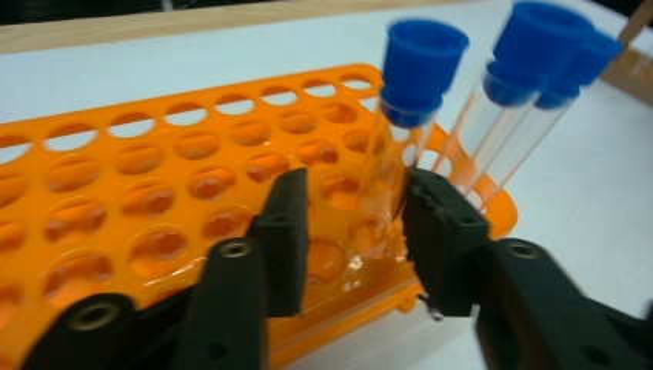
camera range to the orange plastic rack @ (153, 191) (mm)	125
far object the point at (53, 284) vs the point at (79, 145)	point at (79, 145)
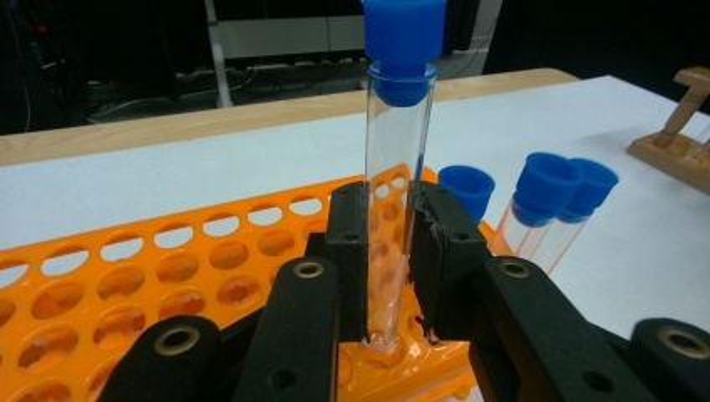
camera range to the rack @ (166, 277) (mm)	163
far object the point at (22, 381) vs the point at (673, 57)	point at (673, 57)
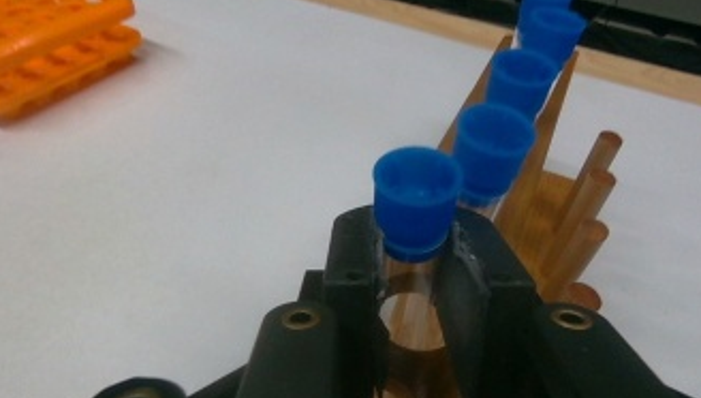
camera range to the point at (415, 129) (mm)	311
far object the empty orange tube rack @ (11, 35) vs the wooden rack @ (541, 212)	empty orange tube rack
